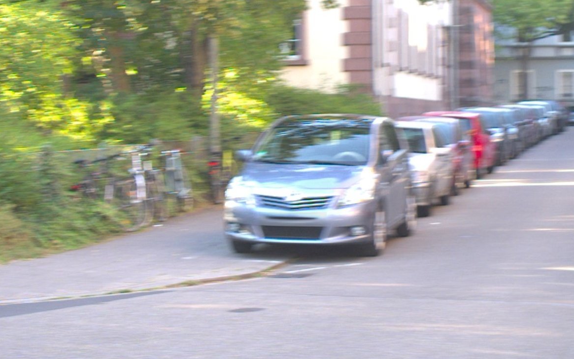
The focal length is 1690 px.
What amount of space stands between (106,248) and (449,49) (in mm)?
51638

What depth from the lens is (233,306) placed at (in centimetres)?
1476

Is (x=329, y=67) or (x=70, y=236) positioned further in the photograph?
(x=329, y=67)

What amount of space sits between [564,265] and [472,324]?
557 centimetres

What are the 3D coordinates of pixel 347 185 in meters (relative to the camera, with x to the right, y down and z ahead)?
(0.69, 0.07, 19.37)

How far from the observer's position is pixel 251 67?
3441 cm

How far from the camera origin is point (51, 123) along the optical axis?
2453cm

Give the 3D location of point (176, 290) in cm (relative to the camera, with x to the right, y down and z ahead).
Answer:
(-108, 107, 1640)

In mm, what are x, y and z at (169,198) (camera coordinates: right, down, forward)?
(-1675, 271, 24106)

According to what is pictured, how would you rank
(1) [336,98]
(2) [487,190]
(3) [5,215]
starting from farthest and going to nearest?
(1) [336,98]
(2) [487,190]
(3) [5,215]

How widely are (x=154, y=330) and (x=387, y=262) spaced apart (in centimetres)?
691

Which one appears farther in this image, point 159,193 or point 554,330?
point 159,193

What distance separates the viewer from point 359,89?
47650 millimetres

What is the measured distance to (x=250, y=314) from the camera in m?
14.2

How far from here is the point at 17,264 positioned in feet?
59.1

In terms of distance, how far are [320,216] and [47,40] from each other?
6.15 meters

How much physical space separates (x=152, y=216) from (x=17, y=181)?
10.6ft

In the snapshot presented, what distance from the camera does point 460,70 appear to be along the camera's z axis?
2987 inches

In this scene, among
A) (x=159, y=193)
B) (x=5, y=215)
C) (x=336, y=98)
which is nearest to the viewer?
(x=5, y=215)

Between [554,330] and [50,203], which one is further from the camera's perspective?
[50,203]

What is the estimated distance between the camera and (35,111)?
23063 millimetres

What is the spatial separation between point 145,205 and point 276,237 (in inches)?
175

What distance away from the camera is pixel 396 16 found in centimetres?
4869
